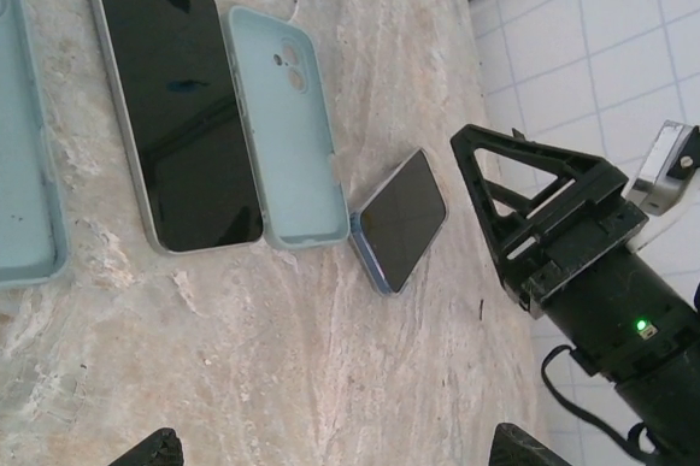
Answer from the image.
If someone blew on the case near <6, 233> from the side facing away from the middle of the photo, which way would it drift in the image, right or left?
A. left B. right
B
Pushing the case near <6, 233> from its right side in the image, would it travel toward the middle or the edge of the photo?
A. the middle B. the edge
B
